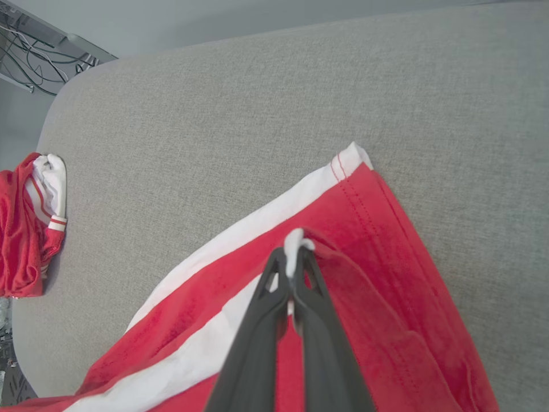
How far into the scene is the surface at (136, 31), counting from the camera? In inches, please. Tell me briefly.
The surface at (136, 31) is at a depth of 23.8 in.
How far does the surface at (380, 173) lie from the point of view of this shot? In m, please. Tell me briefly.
In camera coordinates, the surface at (380, 173) has a depth of 0.170 m.
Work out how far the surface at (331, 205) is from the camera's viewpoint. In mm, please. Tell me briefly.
The surface at (331, 205) appears at a camera distance of 175 mm.
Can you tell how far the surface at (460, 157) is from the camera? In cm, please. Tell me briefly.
The range from the camera to the surface at (460, 157) is 15.3 cm.
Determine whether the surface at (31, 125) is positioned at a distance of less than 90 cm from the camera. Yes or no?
no
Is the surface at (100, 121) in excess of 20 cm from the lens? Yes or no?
yes
